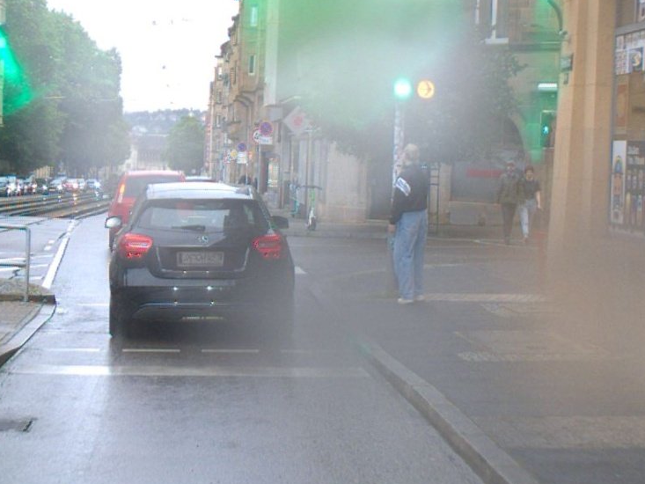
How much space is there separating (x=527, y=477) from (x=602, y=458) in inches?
28.5

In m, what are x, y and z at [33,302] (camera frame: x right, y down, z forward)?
(-3.33, 0.67, 16.26)

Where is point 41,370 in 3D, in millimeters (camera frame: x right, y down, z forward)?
(-2199, 956, 11058)

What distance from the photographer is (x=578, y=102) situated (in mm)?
16014

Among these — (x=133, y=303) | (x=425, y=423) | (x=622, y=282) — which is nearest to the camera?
(x=425, y=423)

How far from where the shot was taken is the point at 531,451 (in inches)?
301

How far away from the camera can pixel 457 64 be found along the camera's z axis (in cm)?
3541

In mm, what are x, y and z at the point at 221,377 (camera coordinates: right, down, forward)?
(-768, 973, 10793)

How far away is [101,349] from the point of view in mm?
12673

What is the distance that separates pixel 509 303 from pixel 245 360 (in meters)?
4.51

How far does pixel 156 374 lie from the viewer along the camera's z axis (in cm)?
1102

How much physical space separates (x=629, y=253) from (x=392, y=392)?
193 inches

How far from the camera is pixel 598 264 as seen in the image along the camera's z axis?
15.5m

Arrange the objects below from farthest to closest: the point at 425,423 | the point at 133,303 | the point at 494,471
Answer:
the point at 133,303 → the point at 425,423 → the point at 494,471

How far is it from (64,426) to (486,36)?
30.9 m

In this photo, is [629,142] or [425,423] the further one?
[629,142]

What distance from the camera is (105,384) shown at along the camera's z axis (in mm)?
10462

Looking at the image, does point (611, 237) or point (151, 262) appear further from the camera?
point (611, 237)

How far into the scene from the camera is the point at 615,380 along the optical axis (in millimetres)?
10141

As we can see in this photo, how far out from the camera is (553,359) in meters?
11.2

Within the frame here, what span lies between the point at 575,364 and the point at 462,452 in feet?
10.1

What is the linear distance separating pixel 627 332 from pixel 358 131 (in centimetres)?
2429

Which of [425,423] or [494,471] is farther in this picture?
[425,423]
